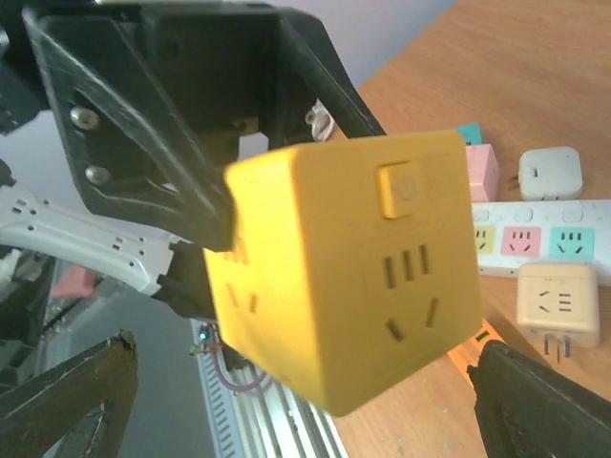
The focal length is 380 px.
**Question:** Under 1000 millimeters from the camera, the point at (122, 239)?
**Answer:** Yes

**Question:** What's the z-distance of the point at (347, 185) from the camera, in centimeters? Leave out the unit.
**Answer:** 7.8

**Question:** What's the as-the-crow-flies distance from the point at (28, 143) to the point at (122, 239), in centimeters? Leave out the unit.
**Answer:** 36.3

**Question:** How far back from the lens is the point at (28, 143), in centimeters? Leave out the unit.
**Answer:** 64.5

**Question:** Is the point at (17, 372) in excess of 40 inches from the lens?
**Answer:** Yes

